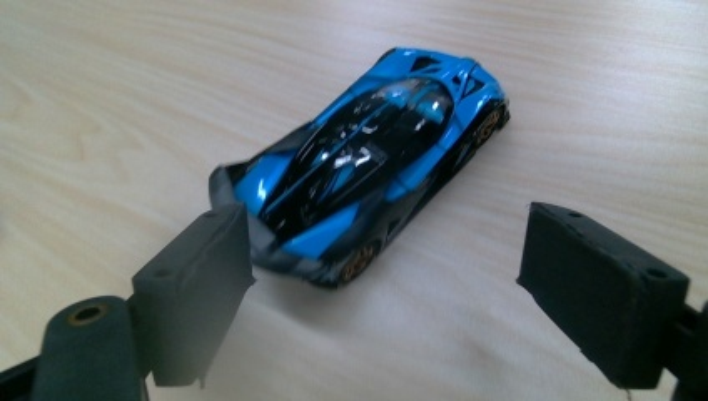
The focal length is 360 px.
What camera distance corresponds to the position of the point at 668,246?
144mm

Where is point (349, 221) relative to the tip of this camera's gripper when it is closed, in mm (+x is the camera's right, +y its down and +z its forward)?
(-10, 1, 24)

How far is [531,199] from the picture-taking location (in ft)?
0.534

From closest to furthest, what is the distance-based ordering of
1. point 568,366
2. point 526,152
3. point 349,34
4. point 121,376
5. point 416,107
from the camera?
point 121,376 < point 568,366 < point 416,107 < point 526,152 < point 349,34

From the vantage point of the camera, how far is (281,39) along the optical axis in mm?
250

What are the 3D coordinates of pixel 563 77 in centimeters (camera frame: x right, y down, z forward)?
(11.5, -6.7, 19.7)

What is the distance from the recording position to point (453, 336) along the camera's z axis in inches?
5.45

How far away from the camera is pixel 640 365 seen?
6.2cm

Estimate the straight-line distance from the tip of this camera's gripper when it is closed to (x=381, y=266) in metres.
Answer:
0.049

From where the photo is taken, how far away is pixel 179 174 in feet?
0.655

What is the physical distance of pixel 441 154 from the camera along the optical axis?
15.3cm

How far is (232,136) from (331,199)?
101mm

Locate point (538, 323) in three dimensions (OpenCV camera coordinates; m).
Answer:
(0.070, 0.047, 0.137)

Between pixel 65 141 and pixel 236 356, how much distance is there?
18.6 centimetres

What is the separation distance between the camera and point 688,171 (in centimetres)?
15.9

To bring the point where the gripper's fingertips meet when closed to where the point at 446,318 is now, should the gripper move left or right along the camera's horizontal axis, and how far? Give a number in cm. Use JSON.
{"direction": "right", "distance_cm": 2.8}

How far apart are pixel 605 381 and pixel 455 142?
0.102 meters

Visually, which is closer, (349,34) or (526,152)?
(526,152)

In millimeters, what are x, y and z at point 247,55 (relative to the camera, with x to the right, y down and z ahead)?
(-72, -98, 246)

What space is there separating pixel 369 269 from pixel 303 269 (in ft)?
0.117

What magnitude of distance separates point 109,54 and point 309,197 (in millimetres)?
240

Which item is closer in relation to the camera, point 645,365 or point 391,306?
point 645,365

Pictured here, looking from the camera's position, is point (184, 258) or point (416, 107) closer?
point (184, 258)

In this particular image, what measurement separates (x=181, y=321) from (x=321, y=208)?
7.7cm

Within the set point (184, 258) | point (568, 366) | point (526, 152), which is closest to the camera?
point (184, 258)

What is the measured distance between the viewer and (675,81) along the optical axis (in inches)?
7.30

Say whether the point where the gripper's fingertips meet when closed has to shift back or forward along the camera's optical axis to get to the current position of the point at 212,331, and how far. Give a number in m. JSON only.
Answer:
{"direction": "back", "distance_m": 0.035}
